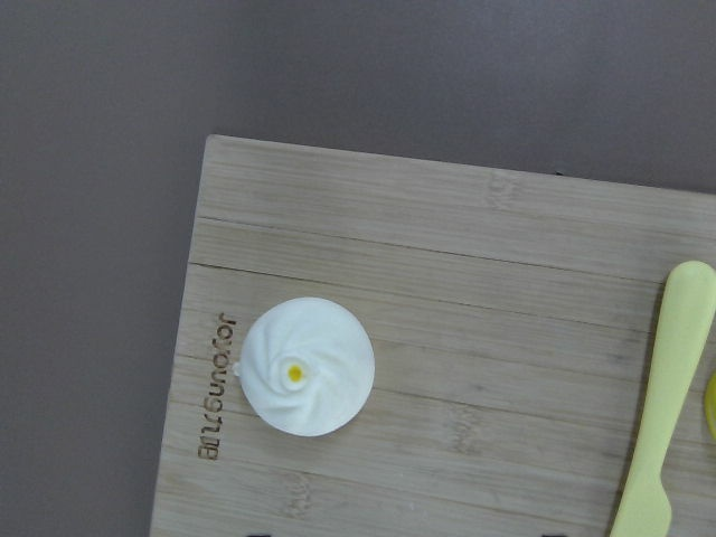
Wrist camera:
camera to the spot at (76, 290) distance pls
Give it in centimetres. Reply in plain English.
It's roughly 27.3cm from the lens.
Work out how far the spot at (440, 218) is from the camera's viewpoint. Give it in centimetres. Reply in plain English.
The spot at (440, 218) sits about 24.4cm away.
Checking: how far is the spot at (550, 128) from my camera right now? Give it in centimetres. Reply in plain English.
It's about 25.1cm away.
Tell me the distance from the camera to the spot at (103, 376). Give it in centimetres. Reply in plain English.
It's 27.0cm away.
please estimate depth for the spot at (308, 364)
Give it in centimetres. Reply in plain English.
Roughly 21.1cm from the viewpoint.
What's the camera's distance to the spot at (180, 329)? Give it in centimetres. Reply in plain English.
Maybe 25.5cm.
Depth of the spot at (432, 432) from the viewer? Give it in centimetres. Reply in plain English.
About 24.2cm from the camera.
